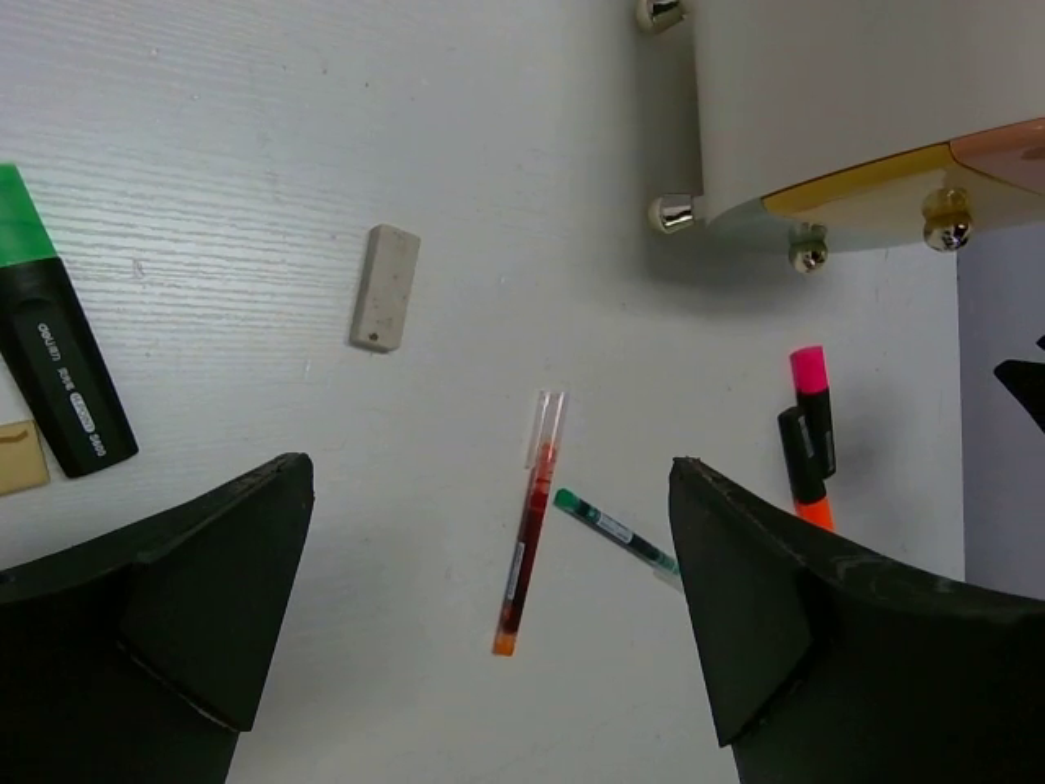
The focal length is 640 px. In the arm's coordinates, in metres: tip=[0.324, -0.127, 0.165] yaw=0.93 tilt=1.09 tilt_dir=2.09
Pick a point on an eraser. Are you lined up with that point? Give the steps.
Eraser: at (384, 288)
Spot straight below the gripper: (281, 454)
Gap right in the image ≈ 0.040 m
Gap up in the image ≈ 0.073 m
Image right, in the arm's axes = (cos(yaw), sin(yaw)) = (cos(0.93), sin(0.93)) = (0.598, 0.802)
Image up, in the arm's axes = (-sin(yaw), cos(yaw)) = (-0.802, 0.598)
Move = gap right · image right + gap up · image up = 0.040 · (0.598, 0.802) + 0.073 · (-0.802, 0.598) = (-0.035, 0.076) m
Goal = tip + move = (0.324, -0.127) + (-0.035, 0.076) = (0.289, -0.051) m
Length of the move = √((-0.035)² + 0.076²) = 0.084 m
Lined up (within 0.02 m)? 0.084 ≥ 0.02, so no
